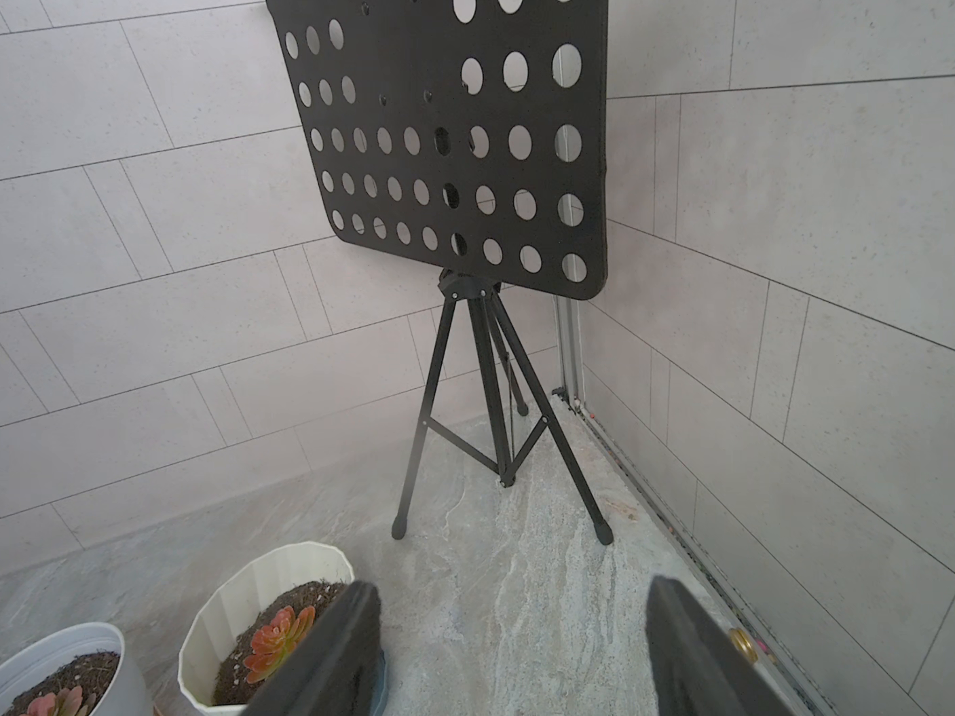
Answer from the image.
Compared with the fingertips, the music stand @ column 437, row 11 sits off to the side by 6 centimetres left.
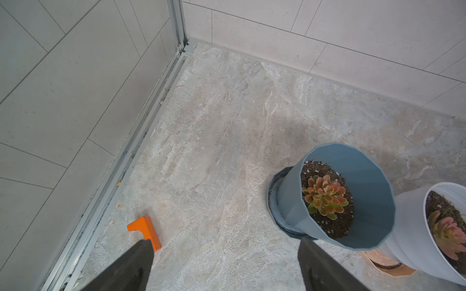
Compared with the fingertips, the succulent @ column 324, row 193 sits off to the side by 15 centimetres right.
